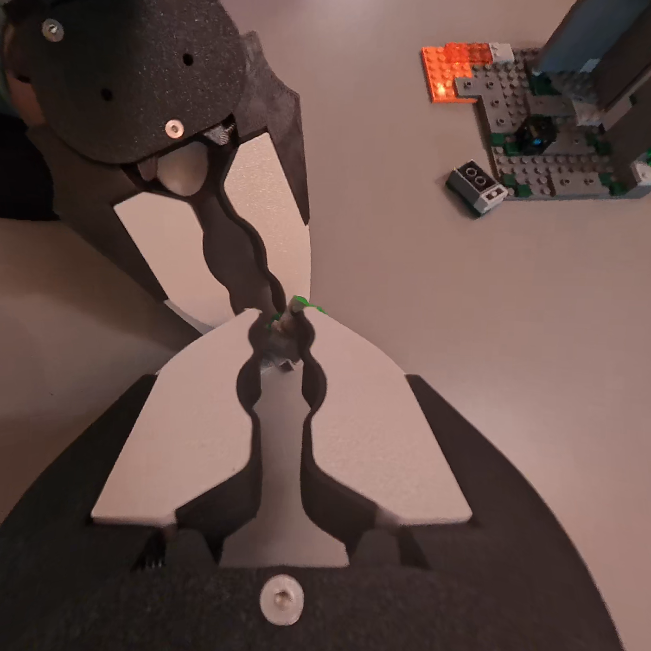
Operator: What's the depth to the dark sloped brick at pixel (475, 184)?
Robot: 24.5 centimeters
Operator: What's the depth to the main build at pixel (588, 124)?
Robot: 28.6 centimeters
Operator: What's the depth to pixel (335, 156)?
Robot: 25.2 centimeters
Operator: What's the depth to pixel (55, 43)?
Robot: 11.1 centimeters
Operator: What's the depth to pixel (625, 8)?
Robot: 25.6 centimeters
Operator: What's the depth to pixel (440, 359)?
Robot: 21.8 centimeters
